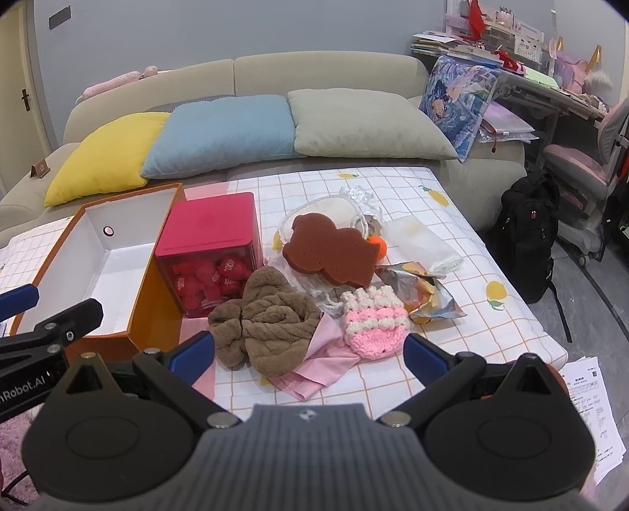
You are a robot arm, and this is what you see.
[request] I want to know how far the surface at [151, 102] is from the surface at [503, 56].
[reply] ~162.0 centimeters
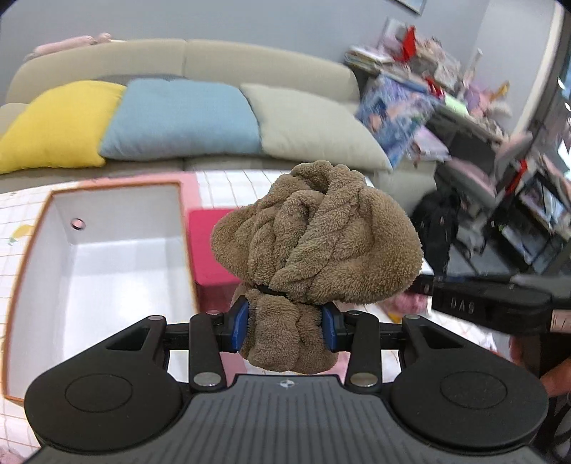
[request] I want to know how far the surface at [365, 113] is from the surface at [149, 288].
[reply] ~100.7 centimeters
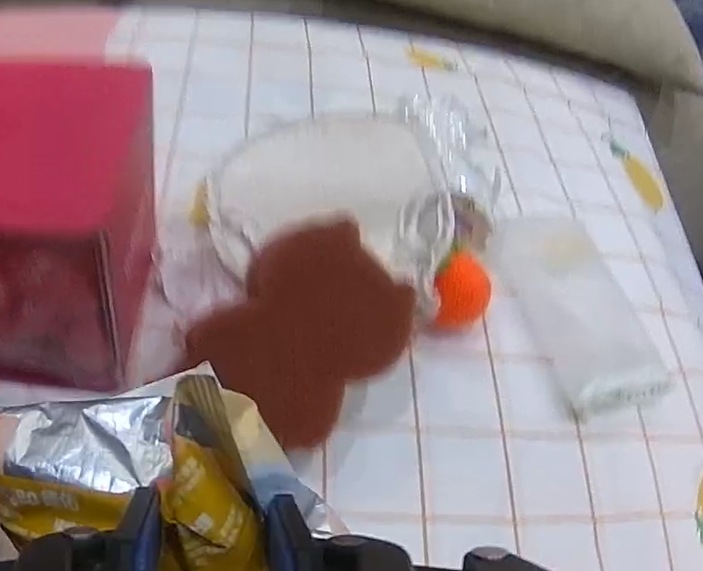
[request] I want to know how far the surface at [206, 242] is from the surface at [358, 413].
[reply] ~12.8 centimeters
